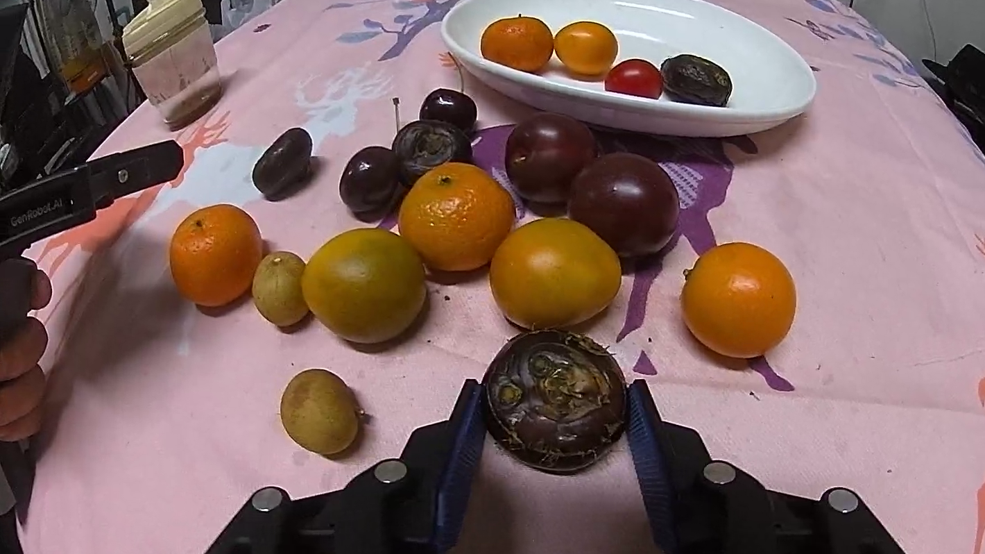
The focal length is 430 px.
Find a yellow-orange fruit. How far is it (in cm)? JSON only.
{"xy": [555, 273], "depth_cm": 12.5}
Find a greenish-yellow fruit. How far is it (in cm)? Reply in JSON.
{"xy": [364, 285], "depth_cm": 11.9}
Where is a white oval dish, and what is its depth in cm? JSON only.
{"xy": [749, 41], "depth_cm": 28.5}
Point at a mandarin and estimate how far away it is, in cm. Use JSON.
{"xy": [456, 216], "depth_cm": 13.8}
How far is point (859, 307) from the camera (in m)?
0.151
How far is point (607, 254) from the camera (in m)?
0.133
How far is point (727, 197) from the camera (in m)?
0.189
